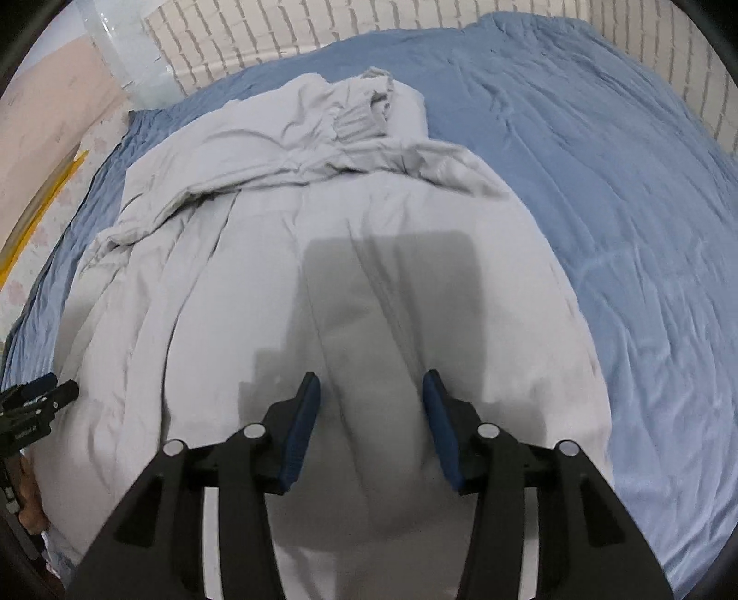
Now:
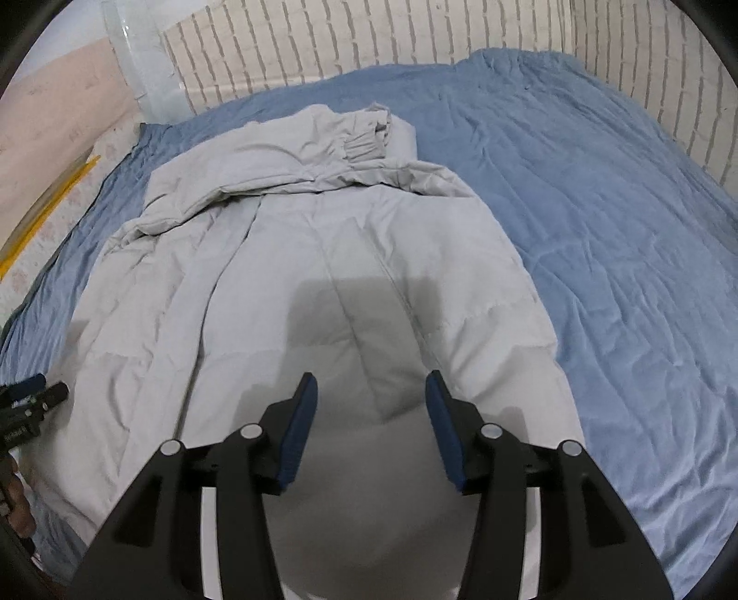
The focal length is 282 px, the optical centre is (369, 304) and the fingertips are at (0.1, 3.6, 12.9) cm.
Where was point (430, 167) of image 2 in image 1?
[445, 148]
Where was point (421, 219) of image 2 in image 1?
[439, 226]
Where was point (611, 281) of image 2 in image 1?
[662, 303]
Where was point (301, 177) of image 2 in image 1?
[282, 166]
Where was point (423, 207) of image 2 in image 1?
[439, 205]
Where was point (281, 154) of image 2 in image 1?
[259, 140]
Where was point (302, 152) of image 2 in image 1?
[284, 135]
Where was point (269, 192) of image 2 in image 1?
[245, 187]
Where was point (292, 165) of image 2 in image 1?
[272, 153]
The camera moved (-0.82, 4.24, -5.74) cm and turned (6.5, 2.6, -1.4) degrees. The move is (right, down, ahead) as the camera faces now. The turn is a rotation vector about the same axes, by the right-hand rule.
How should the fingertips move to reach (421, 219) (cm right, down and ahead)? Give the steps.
Same point in image 1: (439, 226)
Lens distortion: small
With the camera's turn undone = (439, 226) rotated by (-6.5, -2.6, 1.4) degrees = (425, 262)
Disparity in y = 262 − 219 = 43 px
Pixels from centre = 262 − 304 = -42 px
Depth = (focal length × move down − pixels from centre × move ahead) / disparity = (282 × 4.24 − (-42) × (-5.74)) / 43 = (1195.68 − 241.08) / 43 = 954.6 / 43 = 22.2 cm
Right of the camera ≈ 4.3 cm
Down from the camera ≈ -7.0 cm
Offset = (right, down, depth) − fingertips = (4.3, -7.0, 22.2) − (0.1, 3.6, 12.9) = (4.2, -10.6, 9.3) cm
Is that point where the fingertips would close? no
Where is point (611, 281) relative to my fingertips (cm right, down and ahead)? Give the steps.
Same point in image 1: (662, 303)
Lens distortion: too large to triangulate
Estimated depth ≈ 19.5 cm
Right of the camera ≈ 23.2 cm
Down from the camera ≈ -2.2 cm
Offset = (right, down, depth) − fingertips = (23.2, -2.2, 19.5) − (0.1, 3.6, 12.9) = (23.1, -5.8, 6.6) cm
Is that point where the fingertips would close? no
